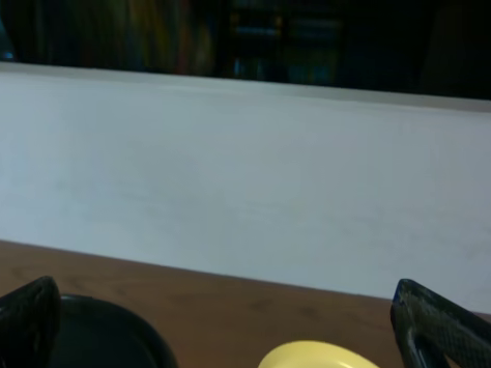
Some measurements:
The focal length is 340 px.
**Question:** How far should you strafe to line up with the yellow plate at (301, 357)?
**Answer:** Right 0.102 metres

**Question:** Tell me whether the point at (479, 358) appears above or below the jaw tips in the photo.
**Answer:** Below

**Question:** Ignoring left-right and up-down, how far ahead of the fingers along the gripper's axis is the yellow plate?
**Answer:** Roughly 0.229 metres

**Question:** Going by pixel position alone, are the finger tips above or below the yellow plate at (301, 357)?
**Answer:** Above

